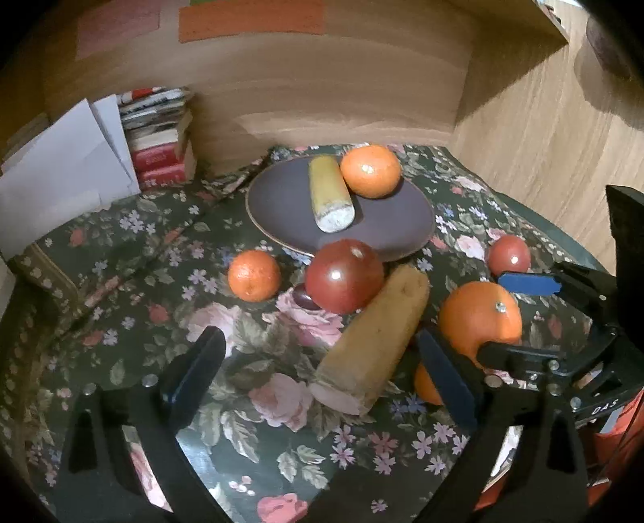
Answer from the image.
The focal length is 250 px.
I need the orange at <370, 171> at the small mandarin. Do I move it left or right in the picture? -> Left
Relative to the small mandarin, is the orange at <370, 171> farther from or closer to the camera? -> Farther
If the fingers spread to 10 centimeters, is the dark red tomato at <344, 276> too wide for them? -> No
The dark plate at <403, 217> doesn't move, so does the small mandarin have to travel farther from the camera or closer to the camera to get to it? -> Farther
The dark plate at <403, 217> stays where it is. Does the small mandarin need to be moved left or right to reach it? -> Right
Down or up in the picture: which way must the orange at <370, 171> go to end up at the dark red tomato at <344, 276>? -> Down
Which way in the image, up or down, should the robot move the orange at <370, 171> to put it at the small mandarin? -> Down
